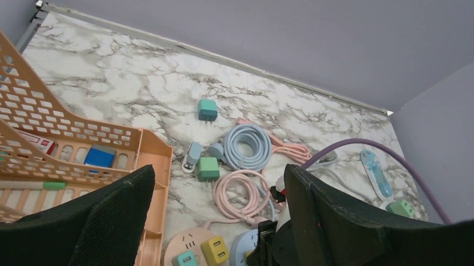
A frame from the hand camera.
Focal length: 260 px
So in this frame, is the gripper off to the right or the left of the round blue socket hub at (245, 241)?
=> left
Which way along the left-right axis of the frame is the yellow plug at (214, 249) from the hand?
=> left
